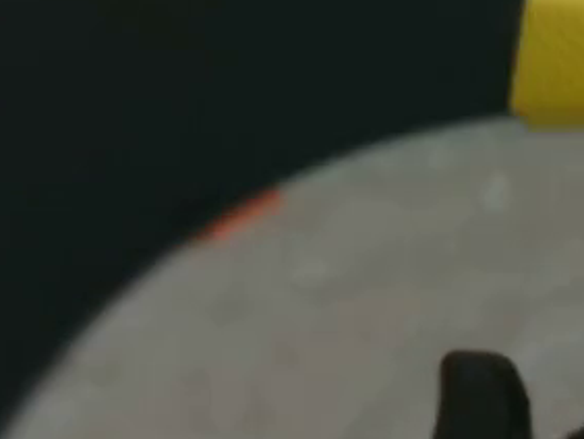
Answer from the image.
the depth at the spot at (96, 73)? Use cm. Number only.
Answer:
29.3
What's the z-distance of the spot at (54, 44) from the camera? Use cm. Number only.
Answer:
30.0
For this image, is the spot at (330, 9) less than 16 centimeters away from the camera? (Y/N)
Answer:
N
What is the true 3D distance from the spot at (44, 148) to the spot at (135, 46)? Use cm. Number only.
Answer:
3.7
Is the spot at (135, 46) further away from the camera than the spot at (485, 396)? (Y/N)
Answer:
Y
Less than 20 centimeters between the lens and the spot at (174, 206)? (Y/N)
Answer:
N
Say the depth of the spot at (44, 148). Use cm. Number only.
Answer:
27.7
